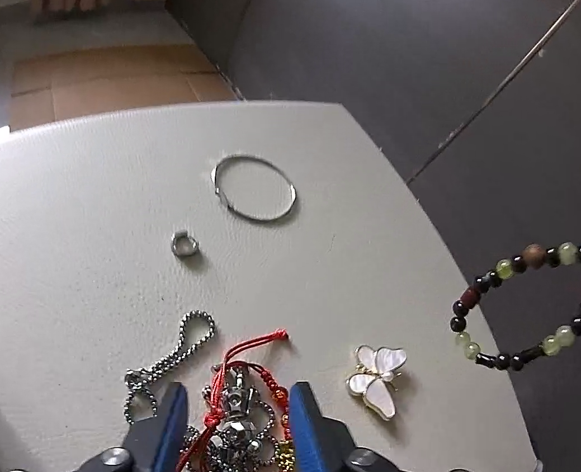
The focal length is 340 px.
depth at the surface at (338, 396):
15 centimeters
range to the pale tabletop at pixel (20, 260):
12 centimeters
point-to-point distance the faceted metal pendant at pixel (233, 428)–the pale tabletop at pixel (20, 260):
12 centimeters
